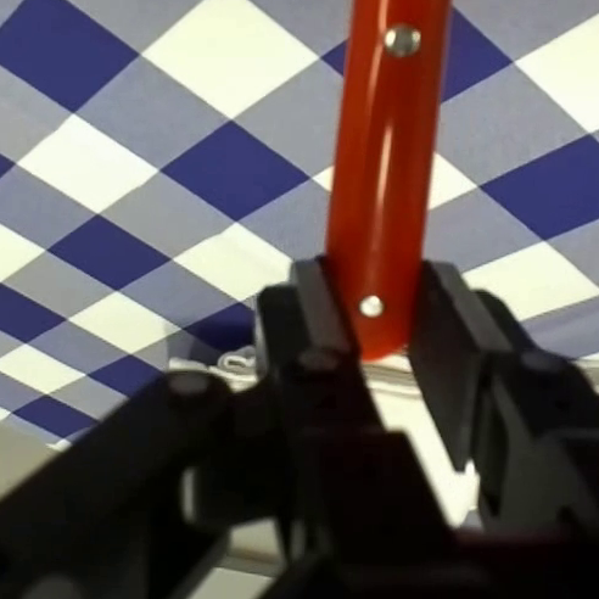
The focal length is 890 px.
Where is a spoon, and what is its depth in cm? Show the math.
Position in the image: (397, 113)
Opposite edges: (347, 64), (442, 75)
Apparent span = √((442 - 347)² + (75 - 64)²) = 96 px
True span ≈ 1.6 cm
Distance from the camera = focal length · true span / apparent span = 890 · 1.6 / 96 = 14.8 cm
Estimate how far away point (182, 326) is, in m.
0.427
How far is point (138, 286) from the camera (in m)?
0.406
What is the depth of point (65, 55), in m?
0.302
